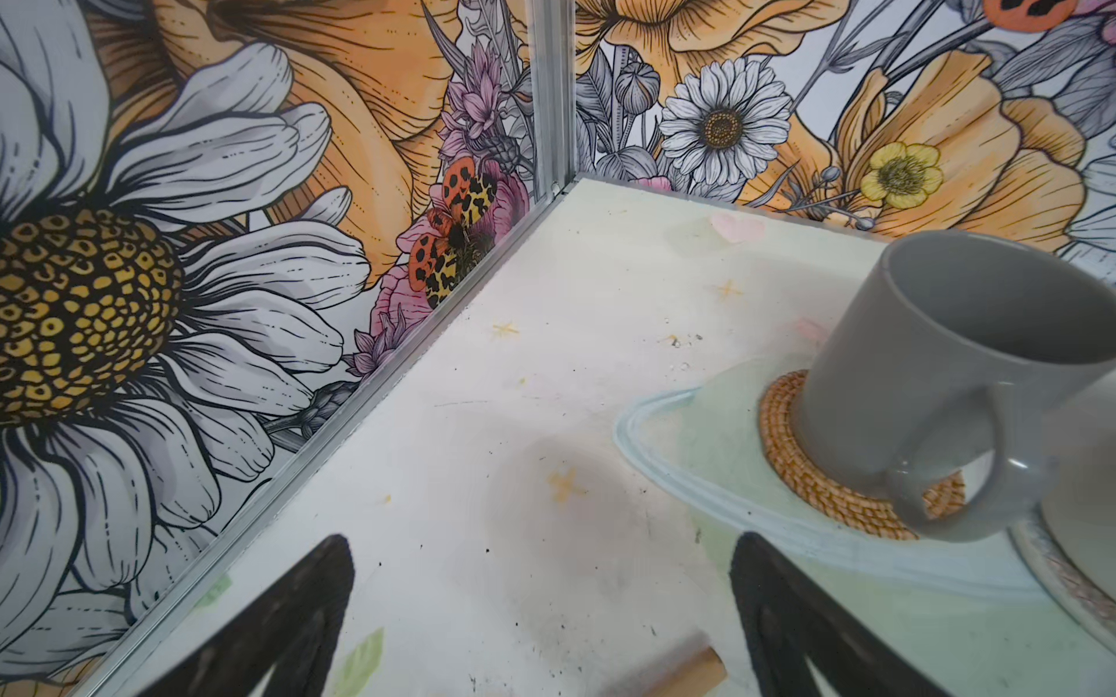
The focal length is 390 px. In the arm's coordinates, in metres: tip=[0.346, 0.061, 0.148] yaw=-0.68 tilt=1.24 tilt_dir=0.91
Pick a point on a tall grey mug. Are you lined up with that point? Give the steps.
Tall grey mug: at (942, 373)
Going straight down, the gripper lands at: (560, 655)
Gap right in the image ≈ 0.157 m
Gap up in the image ≈ 0.067 m
Image right, in the arm's axes = (cos(yaw), sin(yaw)) = (cos(-0.68), sin(-0.68)) = (0.778, -0.629)
Image up, in the arm's axes = (-sin(yaw), cos(yaw)) = (0.629, 0.778)
Move = gap right × image right + gap up × image up = 0.157 × (0.778, -0.629) + 0.067 × (0.629, 0.778) = (0.164, -0.047) m
Goal = tip + move = (0.346, 0.061) + (0.164, -0.047) = (0.510, 0.014) m
Length of the move = √(0.164² + (-0.047)²) = 0.171 m
Lined up (within 0.02 m)? 0.171 ≥ 0.02, so no
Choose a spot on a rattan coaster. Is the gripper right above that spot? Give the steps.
Rattan coaster: at (785, 459)
Going straight down, the gripper lands at: (560, 655)
Gap right in the image ≈ 0.141 m
Gap up in the image ≈ 0.086 m
Image right, in the arm's axes = (cos(yaw), sin(yaw)) = (cos(-0.68), sin(-0.68)) = (0.778, -0.629)
Image up, in the arm's axes = (-sin(yaw), cos(yaw)) = (0.629, 0.778)
Move = gap right × image right + gap up × image up = 0.141 × (0.778, -0.629) + 0.086 × (0.629, 0.778) = (0.164, -0.022) m
Goal = tip + move = (0.346, 0.061) + (0.164, -0.022) = (0.510, 0.039) m
Length of the move = √(0.164² + (-0.022)²) = 0.165 m
Lined up (within 0.02 m)? 0.165 ≥ 0.02, so no
